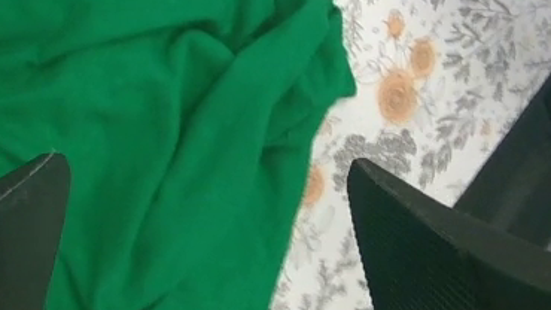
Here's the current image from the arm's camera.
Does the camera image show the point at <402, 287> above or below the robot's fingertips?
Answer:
Below.
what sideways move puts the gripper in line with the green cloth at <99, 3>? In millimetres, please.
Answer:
Left 49 millimetres.
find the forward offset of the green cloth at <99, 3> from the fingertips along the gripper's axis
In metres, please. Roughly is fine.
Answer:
0.12 metres.
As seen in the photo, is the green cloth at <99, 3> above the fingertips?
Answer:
Yes.
